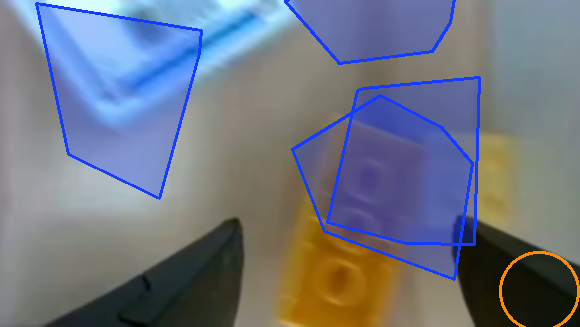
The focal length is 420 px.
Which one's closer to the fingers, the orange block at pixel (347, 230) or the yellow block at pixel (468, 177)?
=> The orange block
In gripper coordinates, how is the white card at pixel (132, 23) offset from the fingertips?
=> 6.1 centimeters left, 5.5 centimeters up and 2.4 centimeters forward
